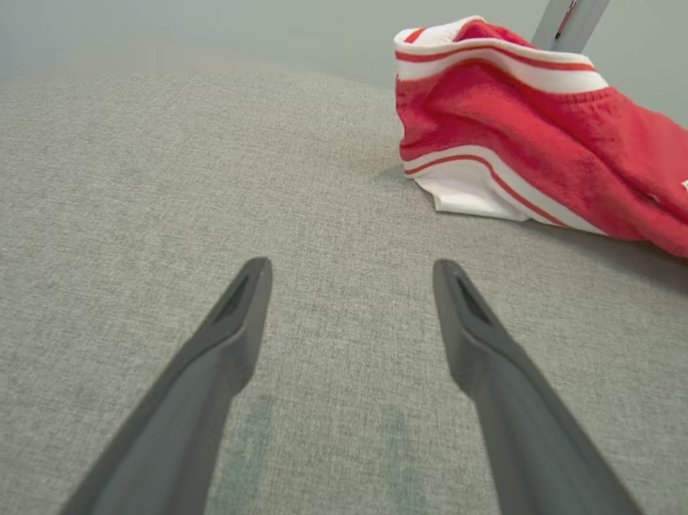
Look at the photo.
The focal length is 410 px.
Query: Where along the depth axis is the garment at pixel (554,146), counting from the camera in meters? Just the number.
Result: 0.199
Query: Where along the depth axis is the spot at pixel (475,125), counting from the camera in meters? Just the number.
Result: 0.215
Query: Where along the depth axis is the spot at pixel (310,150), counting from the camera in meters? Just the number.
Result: 0.251
